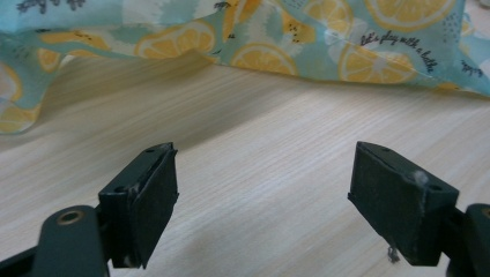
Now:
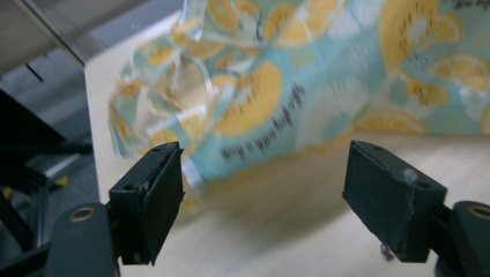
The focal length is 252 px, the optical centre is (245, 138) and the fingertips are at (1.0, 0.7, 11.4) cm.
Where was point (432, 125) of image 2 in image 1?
[301, 64]
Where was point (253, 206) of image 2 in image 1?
[108, 129]
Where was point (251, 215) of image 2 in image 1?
[105, 137]
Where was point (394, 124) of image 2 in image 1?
[270, 60]
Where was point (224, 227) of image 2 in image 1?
[72, 147]
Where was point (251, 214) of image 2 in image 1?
[105, 136]
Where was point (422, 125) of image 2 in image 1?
[293, 63]
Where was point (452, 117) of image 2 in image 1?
[317, 56]
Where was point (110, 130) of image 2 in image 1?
out of view
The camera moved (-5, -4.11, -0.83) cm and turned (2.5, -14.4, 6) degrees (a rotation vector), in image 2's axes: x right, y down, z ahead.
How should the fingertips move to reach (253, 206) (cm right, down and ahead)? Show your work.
In image 1: (108, 129)
Lens distortion: small
Corrected for the turn = (108, 129) rotated by (-2.5, 14.4, -6) degrees = (182, 150)
Parallax in x = 182 - 253 = -71 px
Pixels from centre = 182 - 245 = -63 px
Depth = (focal length * move right - pixels from centre * move ahead) / parallax = (252 * (-5) - (-63) * (-0.83)) / (-71) = (-1260 - 52.29) / (-71) = -1312.29 / (-71) = 18.5 cm
Right of the camera = (x - centre x) * depth / focal length = (253 - 245) * 18.5 / 252 = 0.6 cm
Down from the camera = (y - centre y) * depth / focal length = (206 - 138) * 18.5 / 252 = 5.0 cm
Offset = (right, down, depth) - fingertips = (0.6, 5.0, 18.5) - (1.0, 0.7, 11.4) = (-0.4, 4.3, 7.1) cm
Between the fingers? no
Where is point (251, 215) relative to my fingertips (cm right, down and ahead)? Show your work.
In image 1: (105, 137)
Lens distortion: small
Corrected for the turn = (105, 137) rotated by (-2.5, 14.4, -6) degrees = (180, 158)
Parallax in x = 180 - 251 = -71 px
Pixels from centre = 180 - 245 = -65 px
Depth = (focal length * move right - pixels from centre * move ahead) / parallax = (252 * (-5) - (-65) * (-0.83)) / (-71) = (-1260 - 53.95) / (-71) = -1313.95 / (-71) = 18.5 cm
Right of the camera = (x - centre x) * depth / focal length = (251 - 245) * 18.5 / 252 = 0.4 cm
Down from the camera = (y - centre y) * depth / focal length = (215 - 138) * 18.5 / 252 = 5.7 cm
Offset = (right, down, depth) - fingertips = (0.4, 5.7, 18.5) - (1.0, 0.7, 11.4) = (-0.6, 5.0, 7.1) cm
Between the fingers? no
